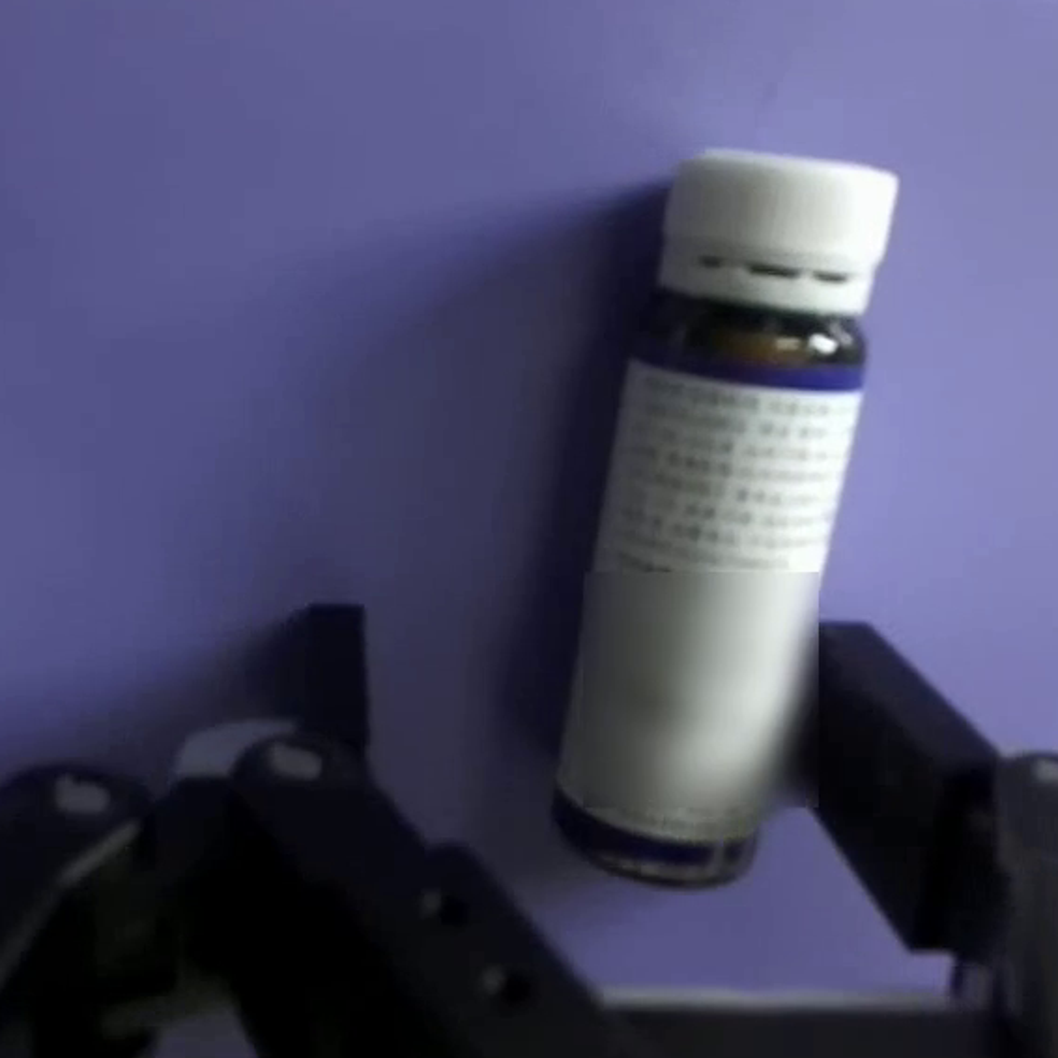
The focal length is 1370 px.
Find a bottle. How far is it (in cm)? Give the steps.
Pixel: (737, 414)
Edge pixels: (650, 879), (787, 157)
Apparent size = sqrt((787 - 650)^2 + (879 - 157)^2) = 735 px
Real size: about 7.4 cm
Depth = focal length * real size / apparent size = 1370 * 7.4 / 735 = 13.8 cm
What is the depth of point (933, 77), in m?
0.147
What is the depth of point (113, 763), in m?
0.170
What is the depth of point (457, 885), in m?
0.099
